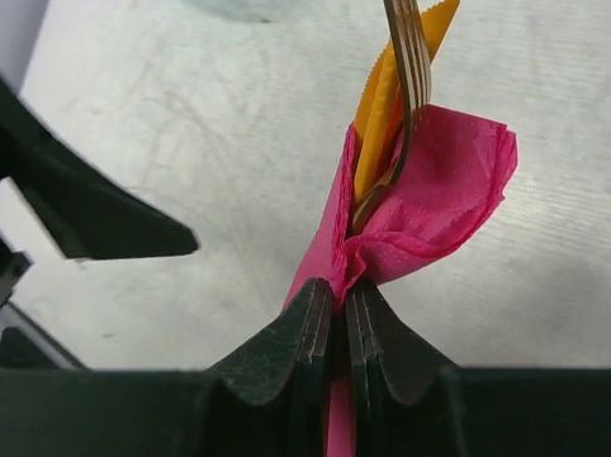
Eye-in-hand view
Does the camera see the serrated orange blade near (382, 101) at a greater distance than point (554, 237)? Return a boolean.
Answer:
false
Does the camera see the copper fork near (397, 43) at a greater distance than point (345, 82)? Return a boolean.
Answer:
false
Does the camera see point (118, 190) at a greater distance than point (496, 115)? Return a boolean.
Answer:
false
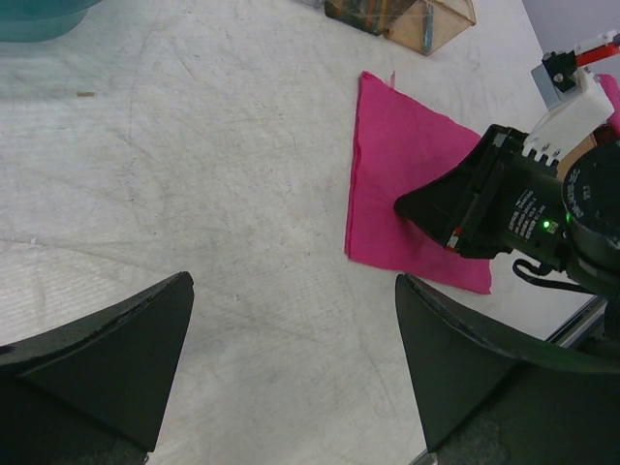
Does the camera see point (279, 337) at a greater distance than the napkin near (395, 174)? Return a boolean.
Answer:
false
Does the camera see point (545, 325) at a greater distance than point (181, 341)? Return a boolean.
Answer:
true
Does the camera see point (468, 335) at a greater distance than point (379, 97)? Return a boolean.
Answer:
false
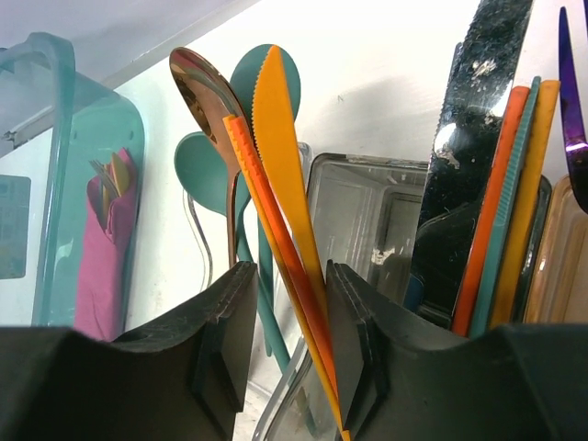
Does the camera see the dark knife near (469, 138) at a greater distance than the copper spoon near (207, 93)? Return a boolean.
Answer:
false
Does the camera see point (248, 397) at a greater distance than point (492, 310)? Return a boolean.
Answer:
true
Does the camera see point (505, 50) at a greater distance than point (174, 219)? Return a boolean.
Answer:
false
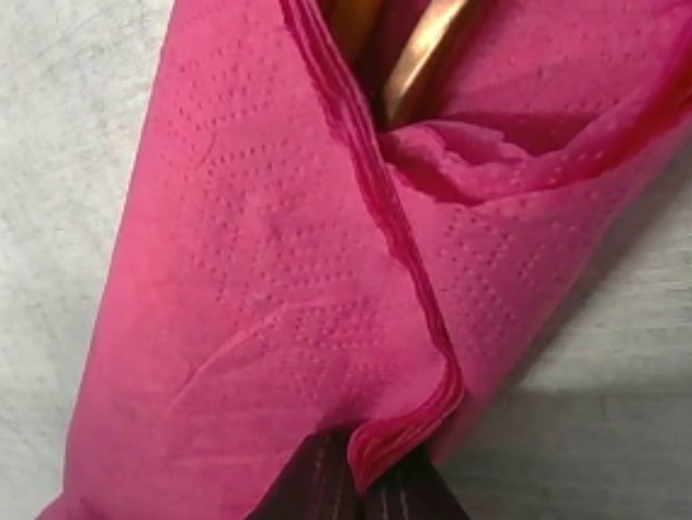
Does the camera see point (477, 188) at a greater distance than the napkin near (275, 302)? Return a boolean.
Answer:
false
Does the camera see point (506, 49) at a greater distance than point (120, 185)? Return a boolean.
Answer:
false
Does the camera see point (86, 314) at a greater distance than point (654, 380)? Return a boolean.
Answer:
true
